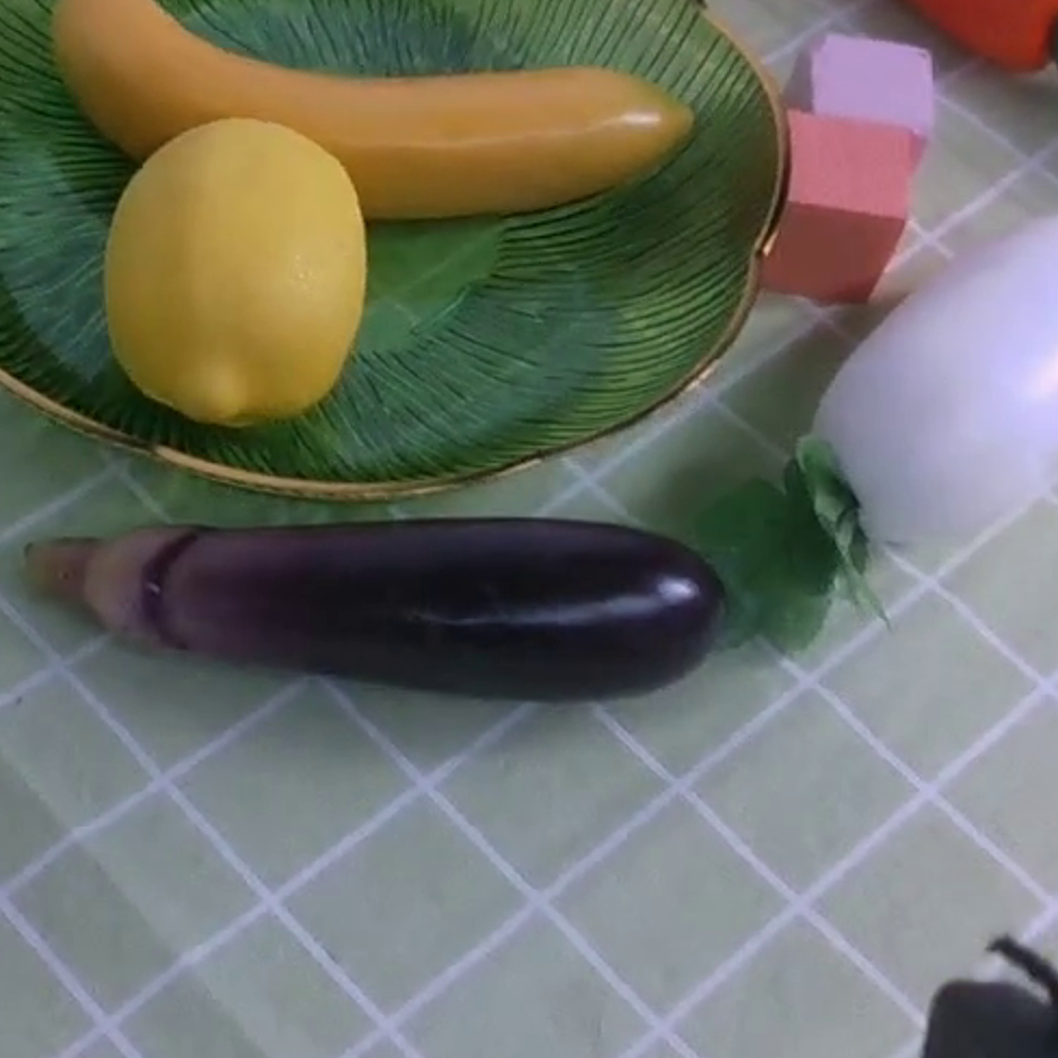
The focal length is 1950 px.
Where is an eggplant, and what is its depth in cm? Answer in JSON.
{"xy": [412, 602], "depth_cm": 43.6}
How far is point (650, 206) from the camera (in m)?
0.54
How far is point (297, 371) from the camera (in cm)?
47.1
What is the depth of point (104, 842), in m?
0.45
